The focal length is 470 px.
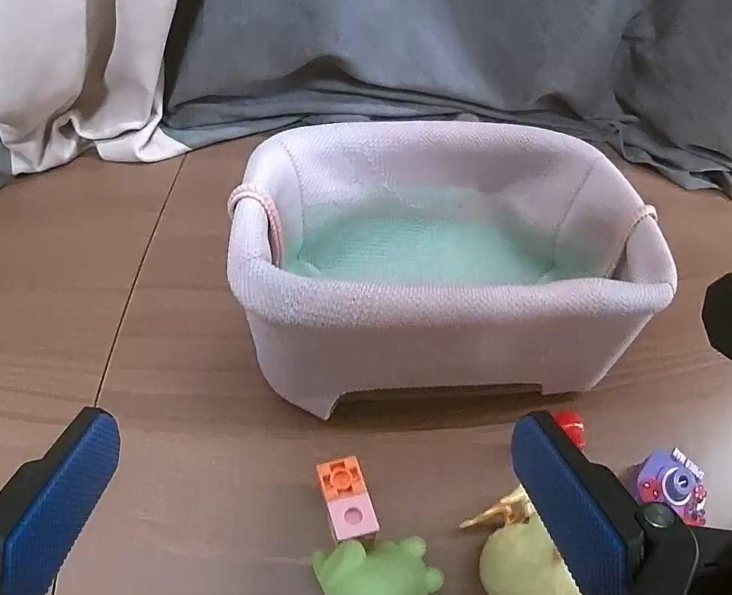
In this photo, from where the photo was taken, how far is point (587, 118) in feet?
1.72

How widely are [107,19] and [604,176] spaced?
18.25 inches

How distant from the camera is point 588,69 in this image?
44.0cm

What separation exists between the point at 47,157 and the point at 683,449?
2.218 feet

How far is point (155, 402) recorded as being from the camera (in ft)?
0.89

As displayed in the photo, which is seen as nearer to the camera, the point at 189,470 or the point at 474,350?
the point at 474,350

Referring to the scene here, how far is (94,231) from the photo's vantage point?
380 mm

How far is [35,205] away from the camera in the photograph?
16.03 inches

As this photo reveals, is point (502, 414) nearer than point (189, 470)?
No

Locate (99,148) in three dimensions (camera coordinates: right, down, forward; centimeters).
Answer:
(-30.7, -17.2, 45.6)

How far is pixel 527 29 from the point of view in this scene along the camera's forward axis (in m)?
0.41

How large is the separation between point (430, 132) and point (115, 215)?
0.30 metres

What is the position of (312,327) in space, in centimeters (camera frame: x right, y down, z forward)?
(-2.3, 1.3, 19.6)

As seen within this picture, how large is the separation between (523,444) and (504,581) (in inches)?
4.72

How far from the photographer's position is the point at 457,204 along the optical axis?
0.32 m

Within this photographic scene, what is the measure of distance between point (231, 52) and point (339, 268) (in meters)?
0.25

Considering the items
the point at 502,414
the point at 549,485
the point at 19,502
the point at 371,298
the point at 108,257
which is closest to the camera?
the point at 19,502

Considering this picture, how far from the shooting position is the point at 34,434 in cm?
24.4

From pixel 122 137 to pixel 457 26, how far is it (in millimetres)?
394

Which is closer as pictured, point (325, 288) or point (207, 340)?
point (325, 288)

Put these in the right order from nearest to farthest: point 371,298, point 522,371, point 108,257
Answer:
point 371,298
point 522,371
point 108,257

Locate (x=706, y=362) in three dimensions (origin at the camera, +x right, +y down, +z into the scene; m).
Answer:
(0.279, 0.055, 0.302)

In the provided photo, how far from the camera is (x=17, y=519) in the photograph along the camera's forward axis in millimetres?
57
